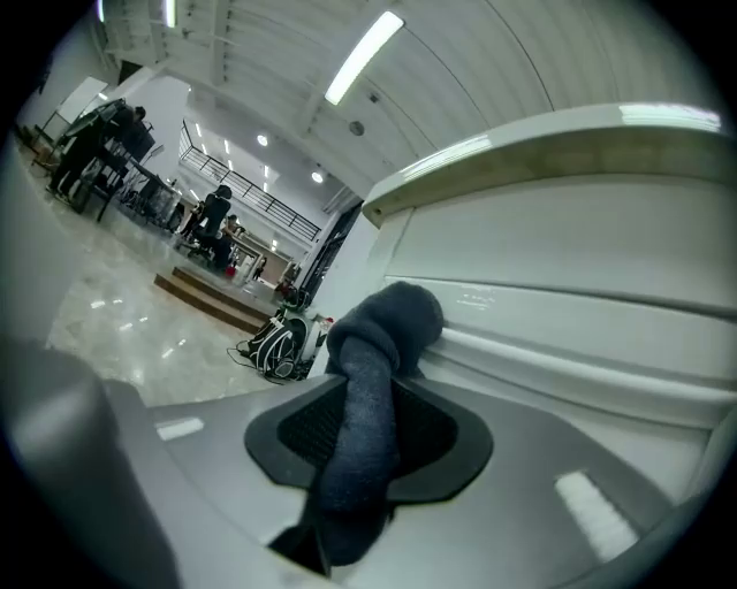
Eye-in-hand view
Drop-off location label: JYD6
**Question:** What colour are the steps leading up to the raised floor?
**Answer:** Brown

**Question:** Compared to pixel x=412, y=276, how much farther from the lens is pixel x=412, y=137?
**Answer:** about 59.6 inches

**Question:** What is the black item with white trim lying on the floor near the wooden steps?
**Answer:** A backpack or bag

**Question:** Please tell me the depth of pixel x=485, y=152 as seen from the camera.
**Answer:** about 3.7 inches

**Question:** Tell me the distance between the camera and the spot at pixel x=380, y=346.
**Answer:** about 3.9 inches

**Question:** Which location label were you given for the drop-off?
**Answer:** The drop-off location label is JYD6.

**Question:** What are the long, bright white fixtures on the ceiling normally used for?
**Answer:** Lighting the room

